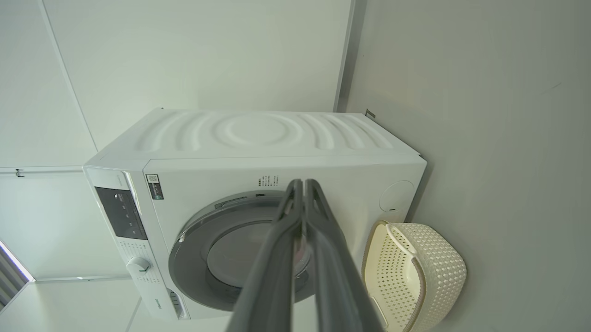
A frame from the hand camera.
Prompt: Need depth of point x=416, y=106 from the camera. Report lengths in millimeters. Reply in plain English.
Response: The camera is separated from point x=416, y=106 by 677 mm.

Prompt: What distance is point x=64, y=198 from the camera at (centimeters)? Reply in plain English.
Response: The z-distance from the camera to point x=64, y=198 is 107.3 cm.

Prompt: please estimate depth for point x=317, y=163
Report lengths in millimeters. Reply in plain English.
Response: The distance from the camera to point x=317, y=163 is 522 mm.

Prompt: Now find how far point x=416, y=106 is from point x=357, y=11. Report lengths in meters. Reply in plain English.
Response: The direct distance between point x=357, y=11 and point x=416, y=106 works out to 0.494 m.

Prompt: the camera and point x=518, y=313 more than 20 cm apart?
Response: Yes

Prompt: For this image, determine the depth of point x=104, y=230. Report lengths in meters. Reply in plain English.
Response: Along the camera's viewing axis, point x=104, y=230 is 1.200 m out.

